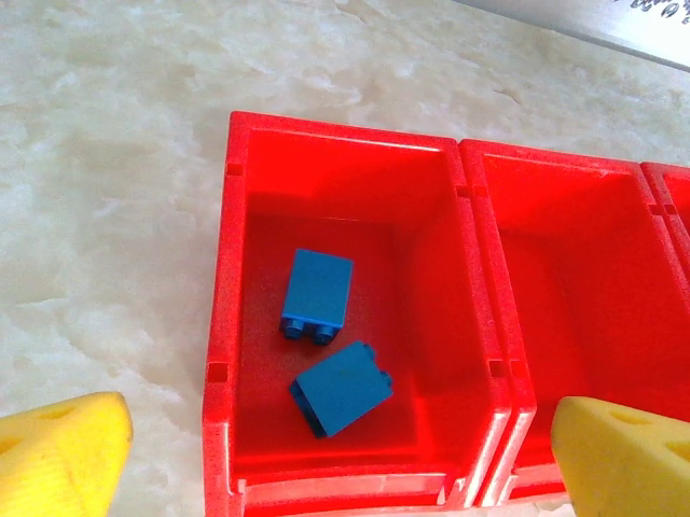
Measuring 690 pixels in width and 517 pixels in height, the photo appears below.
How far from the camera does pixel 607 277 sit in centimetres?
25.0

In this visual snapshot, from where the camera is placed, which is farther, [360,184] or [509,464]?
[360,184]

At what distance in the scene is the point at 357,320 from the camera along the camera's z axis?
0.834ft

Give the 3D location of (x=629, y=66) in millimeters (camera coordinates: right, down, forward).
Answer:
(305, -205, 439)

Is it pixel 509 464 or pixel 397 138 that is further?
pixel 397 138

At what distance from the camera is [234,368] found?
16.0cm

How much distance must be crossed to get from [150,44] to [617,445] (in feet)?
1.184

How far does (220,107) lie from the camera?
302 mm

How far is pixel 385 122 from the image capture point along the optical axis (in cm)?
33.1

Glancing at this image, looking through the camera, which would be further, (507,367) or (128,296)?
(128,296)

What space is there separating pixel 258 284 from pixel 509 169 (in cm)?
15.9

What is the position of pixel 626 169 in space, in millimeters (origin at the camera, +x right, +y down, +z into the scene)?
(171, -55, 248)

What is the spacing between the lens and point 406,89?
13.84 inches

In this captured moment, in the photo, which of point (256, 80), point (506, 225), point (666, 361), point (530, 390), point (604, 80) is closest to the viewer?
point (530, 390)

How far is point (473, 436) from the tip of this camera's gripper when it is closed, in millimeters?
116

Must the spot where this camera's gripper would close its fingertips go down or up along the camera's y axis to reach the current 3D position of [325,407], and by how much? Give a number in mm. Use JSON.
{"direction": "down", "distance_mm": 35}

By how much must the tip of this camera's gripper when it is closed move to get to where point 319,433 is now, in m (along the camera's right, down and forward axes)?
(-0.010, 0.052, 0.119)

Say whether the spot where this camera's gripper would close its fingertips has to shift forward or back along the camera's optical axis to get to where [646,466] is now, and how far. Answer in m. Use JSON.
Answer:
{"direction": "back", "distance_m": 0.026}

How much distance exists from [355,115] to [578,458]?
0.288 metres

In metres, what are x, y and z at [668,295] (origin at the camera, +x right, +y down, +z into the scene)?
(0.171, 0.017, 0.216)

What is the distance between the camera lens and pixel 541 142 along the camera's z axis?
0.360 meters

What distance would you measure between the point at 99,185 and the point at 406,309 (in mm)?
202

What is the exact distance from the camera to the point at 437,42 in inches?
15.22

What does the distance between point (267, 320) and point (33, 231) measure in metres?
0.141

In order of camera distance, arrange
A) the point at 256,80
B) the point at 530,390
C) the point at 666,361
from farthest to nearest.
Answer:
the point at 256,80
the point at 666,361
the point at 530,390

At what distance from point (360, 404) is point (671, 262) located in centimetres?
18.0

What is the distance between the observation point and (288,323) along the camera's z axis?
0.218 meters
